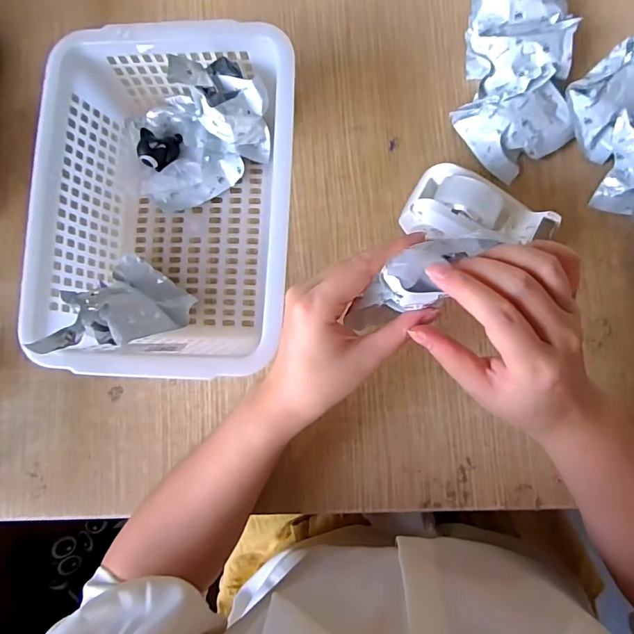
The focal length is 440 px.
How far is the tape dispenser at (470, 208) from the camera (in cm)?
35.3
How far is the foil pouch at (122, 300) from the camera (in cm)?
36.1
